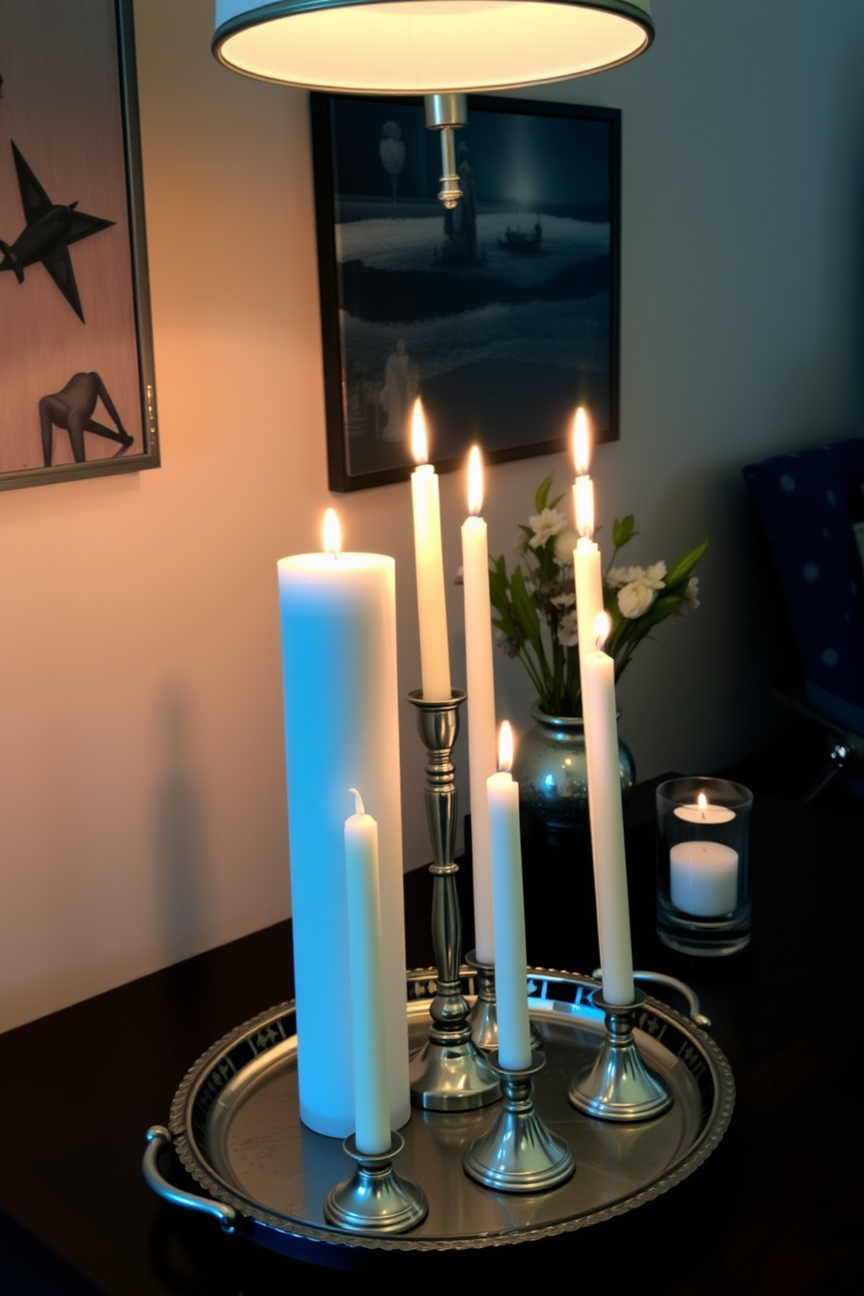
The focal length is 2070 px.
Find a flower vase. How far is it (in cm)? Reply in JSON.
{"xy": [560, 772], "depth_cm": 164.7}
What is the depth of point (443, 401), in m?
1.78
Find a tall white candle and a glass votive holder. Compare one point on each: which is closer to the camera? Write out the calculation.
Tall white candle: pixel (320, 779), depth ≈ 122.9 cm
Glass votive holder: pixel (704, 865), depth ≈ 151.2 cm
Compare the depths: 122.9 < 151.2
Answer: tall white candle
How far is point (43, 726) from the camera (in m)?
1.51
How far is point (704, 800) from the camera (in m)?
1.57
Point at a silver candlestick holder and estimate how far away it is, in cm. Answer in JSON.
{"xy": [447, 1011], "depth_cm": 130.3}
